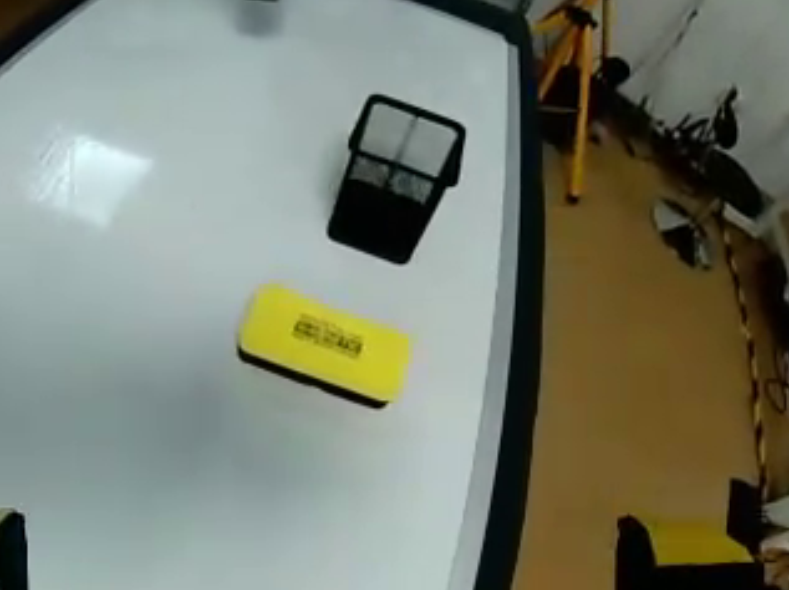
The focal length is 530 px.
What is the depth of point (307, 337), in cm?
34.2
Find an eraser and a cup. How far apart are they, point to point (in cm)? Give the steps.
Eraser: pixel (324, 342), depth ≈ 34.2 cm
Cup: pixel (399, 175), depth ≈ 34.6 cm
Difference across the image ≈ 12.2 cm
Depth difference = 34.6 − 34.2 = 0.4 cm
Total distance = √(difference across the image² + depth difference²) = √(12.2² + 0.4²) = 12.2 cm
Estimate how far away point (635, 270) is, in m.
1.654
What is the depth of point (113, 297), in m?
0.358
